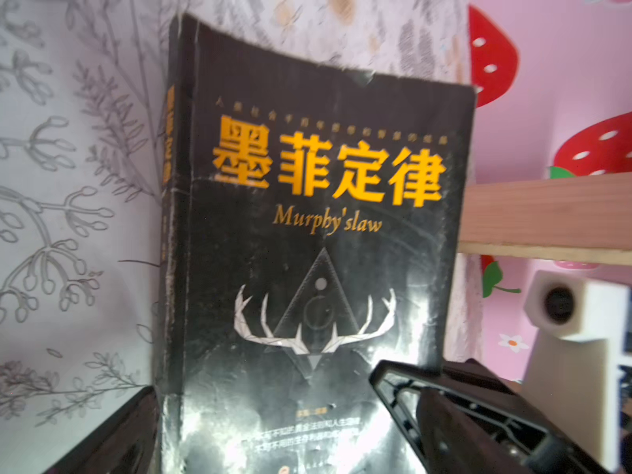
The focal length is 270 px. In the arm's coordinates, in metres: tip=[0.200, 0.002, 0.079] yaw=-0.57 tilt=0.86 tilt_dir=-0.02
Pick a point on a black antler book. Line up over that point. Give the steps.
Black antler book: pixel (314, 166)
Spot straight below the gripper: (221, 362)
Error right in the image ≈ 0.041 m
Error up in the image ≈ 0.087 m
Image right, in the arm's axes = (cos(yaw), sin(yaw)) = (cos(-0.57), sin(-0.57)) = (0.842, -0.540)
Image up, in the arm's axes = (-sin(yaw), cos(yaw)) = (0.540, 0.842)
Move = error right × image right + error up × image up = 0.041 × (0.842, -0.540) + 0.087 × (0.540, 0.842) = (0.082, 0.051) m
Goal = tip + move = (0.200, 0.002) + (0.082, 0.051) = (0.282, 0.053) m
Distance to move = √(0.082² + 0.051²) = 0.097 m
Lined up to begin with (within 0.02 m)? 0.097 ≥ 0.02, so no
